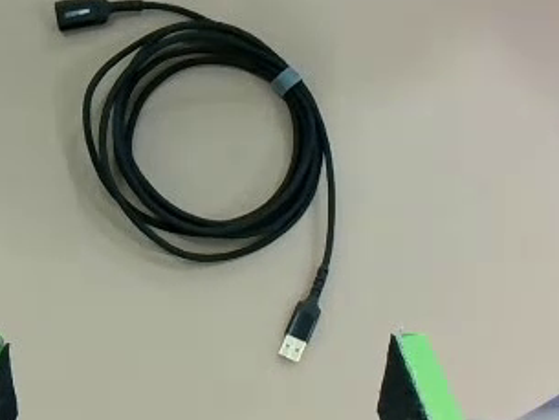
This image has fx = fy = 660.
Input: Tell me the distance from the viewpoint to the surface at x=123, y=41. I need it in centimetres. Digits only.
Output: 39.3
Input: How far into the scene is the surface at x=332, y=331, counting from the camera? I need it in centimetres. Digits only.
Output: 39.4
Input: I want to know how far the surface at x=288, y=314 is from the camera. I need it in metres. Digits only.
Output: 0.387
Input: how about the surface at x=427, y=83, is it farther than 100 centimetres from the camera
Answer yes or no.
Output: no
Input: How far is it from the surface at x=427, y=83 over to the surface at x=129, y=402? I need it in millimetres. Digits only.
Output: 293
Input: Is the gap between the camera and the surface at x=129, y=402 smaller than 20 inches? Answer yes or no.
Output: yes
